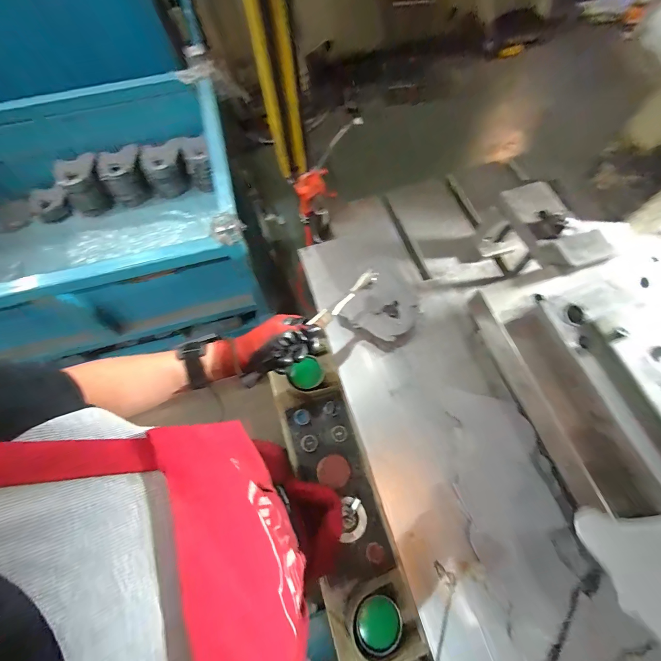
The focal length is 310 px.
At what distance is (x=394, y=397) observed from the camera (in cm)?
55.1

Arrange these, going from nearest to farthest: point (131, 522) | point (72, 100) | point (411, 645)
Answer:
point (131, 522)
point (411, 645)
point (72, 100)

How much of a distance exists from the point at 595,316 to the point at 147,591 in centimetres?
49.9

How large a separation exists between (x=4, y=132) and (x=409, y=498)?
1.412 meters

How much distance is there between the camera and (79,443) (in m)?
0.189

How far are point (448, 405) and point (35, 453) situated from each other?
502 mm

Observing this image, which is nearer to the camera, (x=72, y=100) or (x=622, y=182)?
(x=622, y=182)

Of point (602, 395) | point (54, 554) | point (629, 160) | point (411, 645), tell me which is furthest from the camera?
point (629, 160)

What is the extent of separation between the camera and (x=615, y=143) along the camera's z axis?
0.626m

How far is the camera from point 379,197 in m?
0.725

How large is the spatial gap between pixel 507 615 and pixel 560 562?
104 mm

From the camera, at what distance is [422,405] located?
53.2 cm

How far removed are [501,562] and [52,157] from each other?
1.526m

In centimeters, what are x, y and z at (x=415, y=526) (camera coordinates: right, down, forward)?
(13.2, 30.3, 48.0)

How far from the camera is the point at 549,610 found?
419mm

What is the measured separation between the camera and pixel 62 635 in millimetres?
140

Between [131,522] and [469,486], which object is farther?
[469,486]

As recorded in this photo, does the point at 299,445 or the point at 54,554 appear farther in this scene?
the point at 299,445

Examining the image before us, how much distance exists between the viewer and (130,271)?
0.697 m

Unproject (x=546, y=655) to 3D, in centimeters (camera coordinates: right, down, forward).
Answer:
(28.2, 42.5, 40.5)

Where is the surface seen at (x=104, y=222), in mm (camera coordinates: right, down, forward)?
(-774, -370, 1060)

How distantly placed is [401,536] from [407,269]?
0.471 meters

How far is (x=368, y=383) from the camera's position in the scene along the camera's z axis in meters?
0.567
